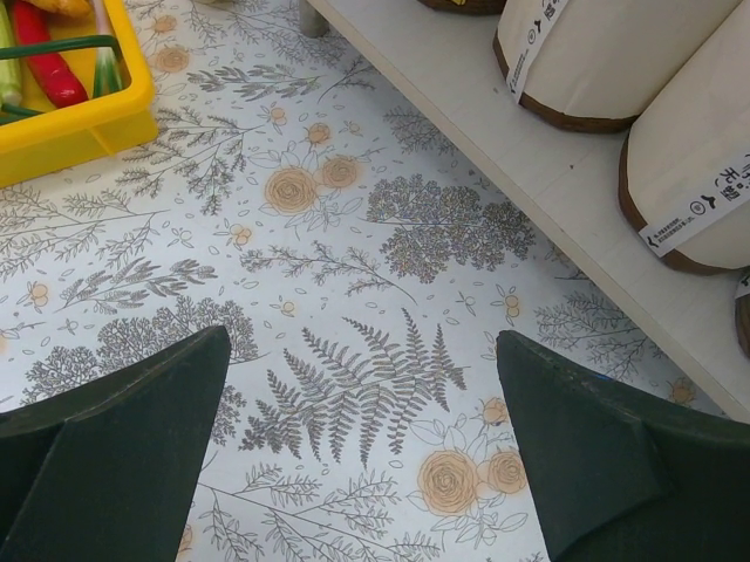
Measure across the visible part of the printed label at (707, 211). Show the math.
Physical size ~ 1.7 cm
Endpoints: (695, 195), (715, 221)
Size in pixels = sqrt((715 - 695)**2 + (221 - 195)**2) = 33 px
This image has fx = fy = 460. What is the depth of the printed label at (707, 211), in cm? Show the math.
Distance = focal length * physical size / size in pixels = 460 * 1.7 / 33 = 23.7 cm
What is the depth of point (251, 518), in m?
0.28
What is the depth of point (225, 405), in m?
0.30
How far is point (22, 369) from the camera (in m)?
0.30
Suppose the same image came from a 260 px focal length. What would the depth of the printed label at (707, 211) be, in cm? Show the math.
Distance = focal length * physical size / size in pixels = 260 * 1.7 / 33 = 13.4 cm
